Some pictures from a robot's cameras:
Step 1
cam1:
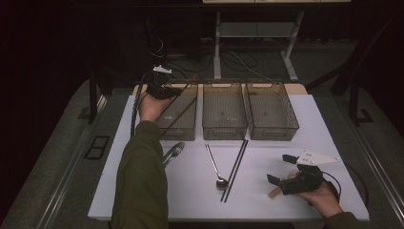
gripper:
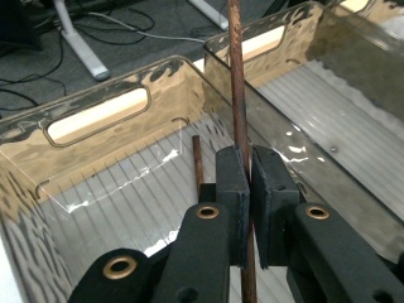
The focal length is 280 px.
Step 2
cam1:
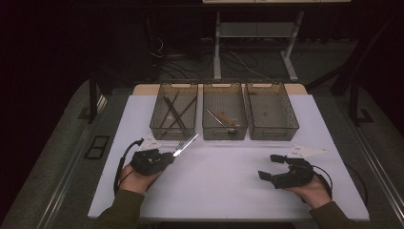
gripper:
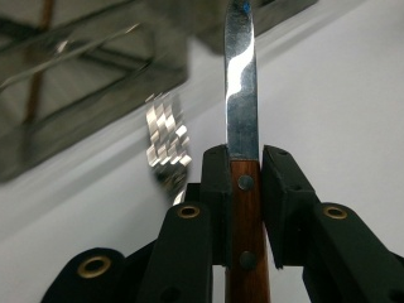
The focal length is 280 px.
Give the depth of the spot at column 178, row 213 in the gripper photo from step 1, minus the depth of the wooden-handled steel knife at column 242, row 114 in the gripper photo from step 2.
0.131 meters
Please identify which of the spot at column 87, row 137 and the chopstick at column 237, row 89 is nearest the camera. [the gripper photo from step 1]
the chopstick at column 237, row 89
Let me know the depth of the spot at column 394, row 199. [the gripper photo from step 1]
about 0.241 meters
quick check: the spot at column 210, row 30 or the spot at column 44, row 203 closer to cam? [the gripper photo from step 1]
the spot at column 44, row 203
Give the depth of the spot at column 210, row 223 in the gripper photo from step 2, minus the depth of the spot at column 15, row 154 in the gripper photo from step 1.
-0.140 meters
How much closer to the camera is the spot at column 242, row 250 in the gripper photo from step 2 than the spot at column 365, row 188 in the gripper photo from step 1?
0.079 meters
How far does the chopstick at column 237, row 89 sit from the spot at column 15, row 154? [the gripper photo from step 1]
about 0.175 meters
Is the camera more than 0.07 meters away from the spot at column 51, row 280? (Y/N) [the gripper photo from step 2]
Y
